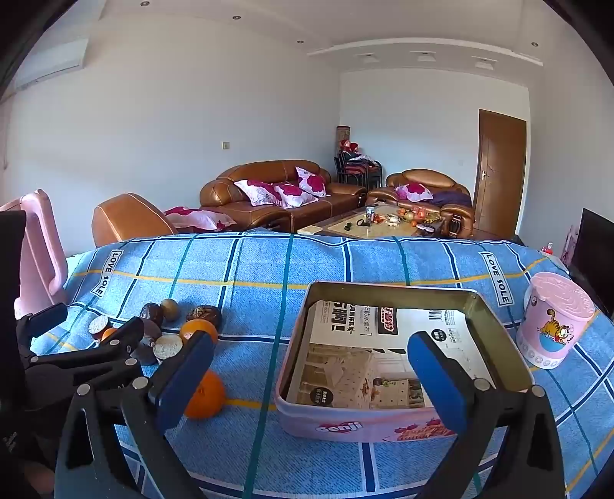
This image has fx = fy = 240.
Weighing point x=498, y=161 against point x=202, y=138 for camera distance, the nearer is point x=202, y=138.
Along the camera's viewing axis, point x=370, y=170 is 3.56 meters out.
Point x=370, y=170 and point x=447, y=145 are 1.46 meters apart.
The photo places point x=464, y=103 at a depth of 2.59 meters.
